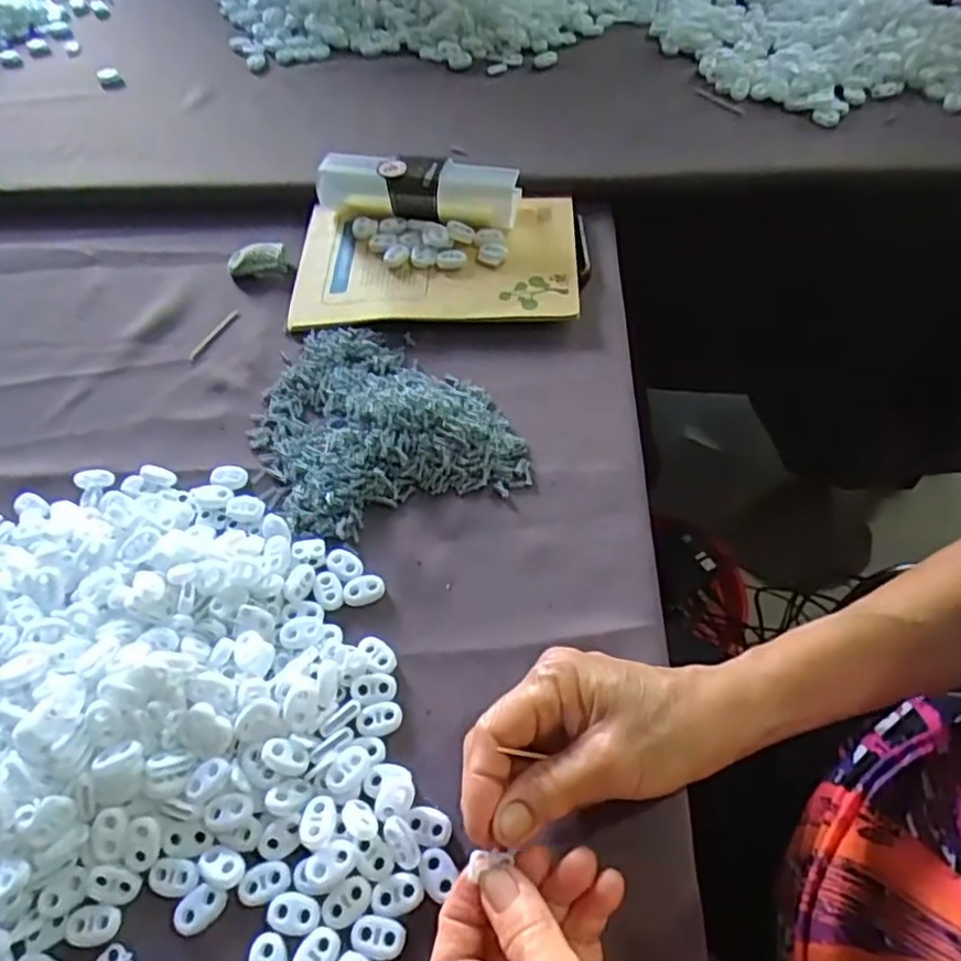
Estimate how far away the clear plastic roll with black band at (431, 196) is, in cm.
53.5
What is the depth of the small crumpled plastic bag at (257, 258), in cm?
53.9
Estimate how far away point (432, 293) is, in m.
0.517
